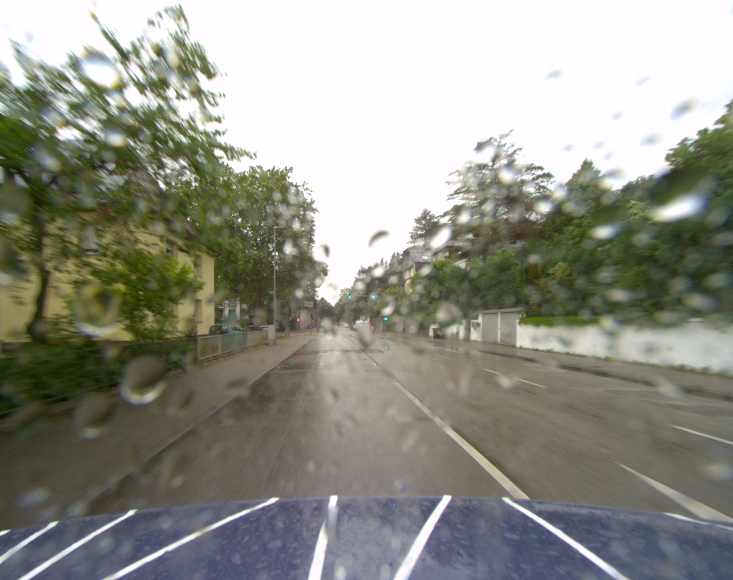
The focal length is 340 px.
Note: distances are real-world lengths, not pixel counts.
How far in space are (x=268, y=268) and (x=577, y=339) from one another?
2570cm

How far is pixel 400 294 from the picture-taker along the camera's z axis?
64.5 metres

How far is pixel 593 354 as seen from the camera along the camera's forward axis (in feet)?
49.2

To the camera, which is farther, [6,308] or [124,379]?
[124,379]

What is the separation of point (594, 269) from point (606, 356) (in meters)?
3.82

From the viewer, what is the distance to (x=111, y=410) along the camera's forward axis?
566 cm

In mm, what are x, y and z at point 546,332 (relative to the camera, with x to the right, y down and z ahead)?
(9179, 2299, 18246)

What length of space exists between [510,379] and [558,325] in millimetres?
9498

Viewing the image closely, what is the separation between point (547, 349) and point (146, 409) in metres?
18.0

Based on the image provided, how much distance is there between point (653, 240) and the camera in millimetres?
12192

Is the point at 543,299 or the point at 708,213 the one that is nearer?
the point at 708,213

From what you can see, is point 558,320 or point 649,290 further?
point 558,320

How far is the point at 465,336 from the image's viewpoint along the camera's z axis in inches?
1134

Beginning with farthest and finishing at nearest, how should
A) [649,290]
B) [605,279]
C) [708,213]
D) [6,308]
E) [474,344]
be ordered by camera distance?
[474,344]
[605,279]
[649,290]
[708,213]
[6,308]

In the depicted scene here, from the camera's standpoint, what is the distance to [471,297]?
29853 millimetres

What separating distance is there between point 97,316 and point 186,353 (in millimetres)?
2761

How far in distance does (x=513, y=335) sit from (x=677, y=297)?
1033cm

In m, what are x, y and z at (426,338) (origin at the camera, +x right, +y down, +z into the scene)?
(4.56, 3.98, 27.03)

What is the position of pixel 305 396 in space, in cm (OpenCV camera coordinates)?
(-146, 250, 751)

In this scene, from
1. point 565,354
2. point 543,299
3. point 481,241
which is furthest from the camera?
point 481,241

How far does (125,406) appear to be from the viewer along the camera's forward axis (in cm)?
596

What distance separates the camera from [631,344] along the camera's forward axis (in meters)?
13.1

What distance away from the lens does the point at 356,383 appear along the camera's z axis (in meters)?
8.65
